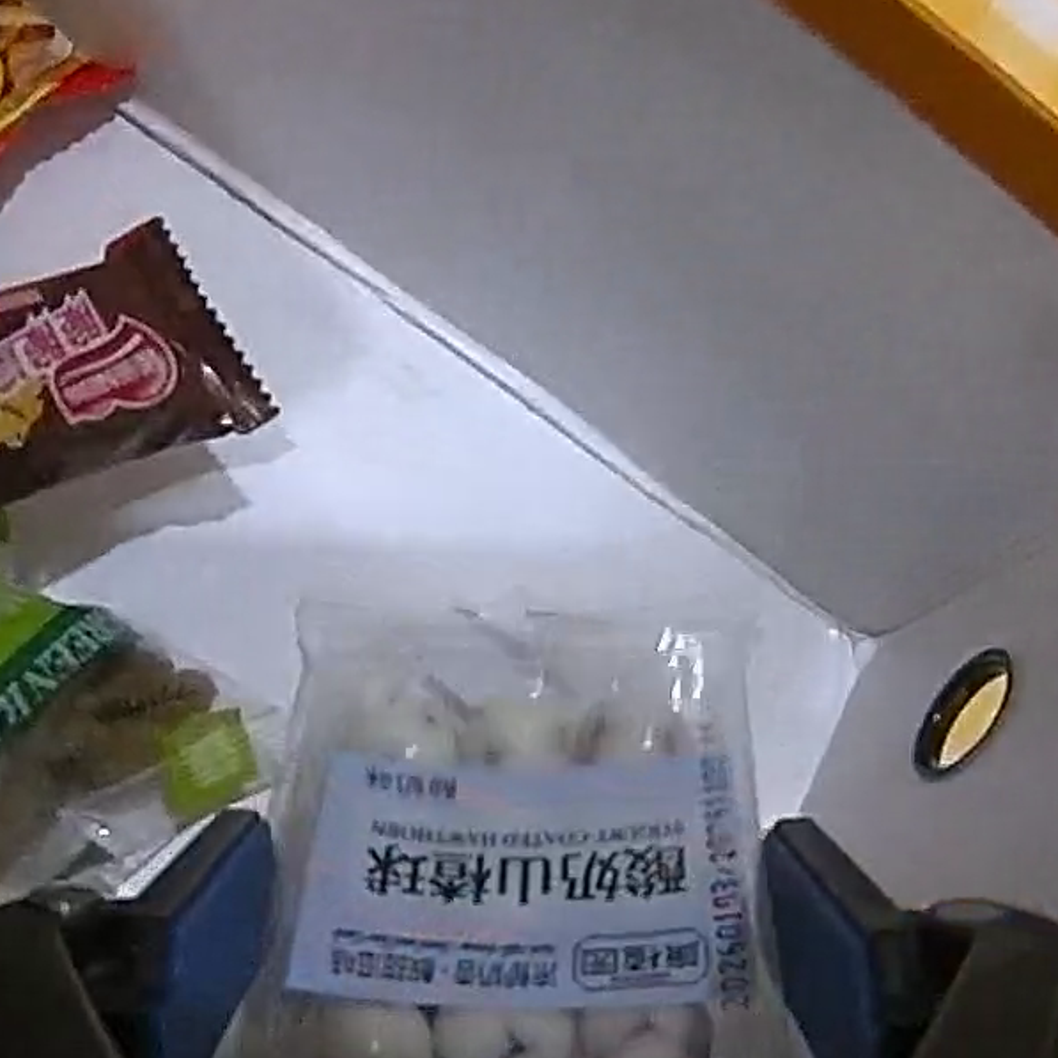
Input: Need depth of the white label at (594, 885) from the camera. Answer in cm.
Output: It's roughly 13.3 cm from the lens.
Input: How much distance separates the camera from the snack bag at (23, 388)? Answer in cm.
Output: Around 16.1 cm.
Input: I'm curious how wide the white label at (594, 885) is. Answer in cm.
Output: Roughly 2.5 cm.
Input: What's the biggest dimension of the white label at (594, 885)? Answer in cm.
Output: I'd say 4.5 cm.
